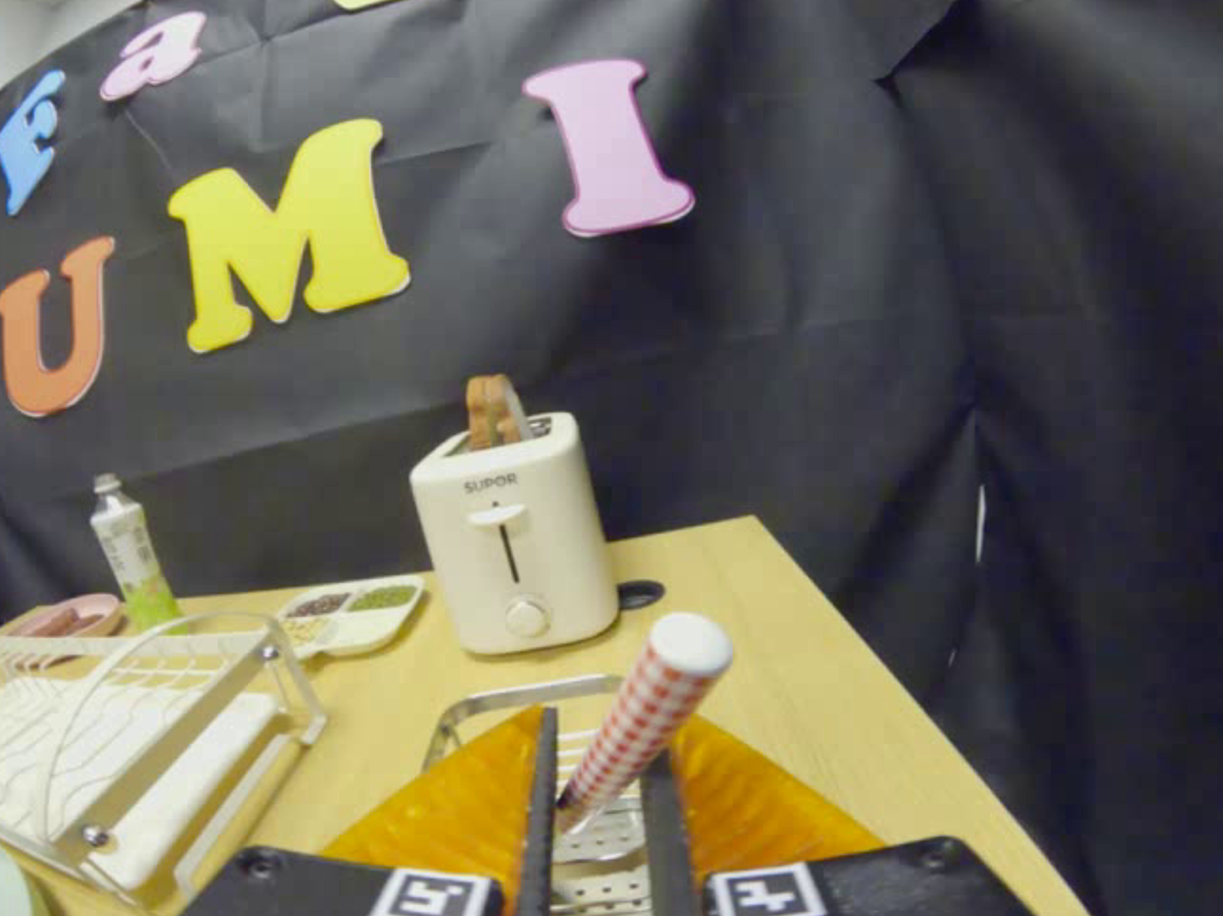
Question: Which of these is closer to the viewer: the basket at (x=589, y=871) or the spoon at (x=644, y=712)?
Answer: The spoon

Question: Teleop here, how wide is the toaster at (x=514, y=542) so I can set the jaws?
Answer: 12.2 centimeters

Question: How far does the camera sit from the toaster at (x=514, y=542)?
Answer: 39.8 centimeters

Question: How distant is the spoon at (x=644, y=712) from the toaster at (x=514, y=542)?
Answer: 31.6 centimeters

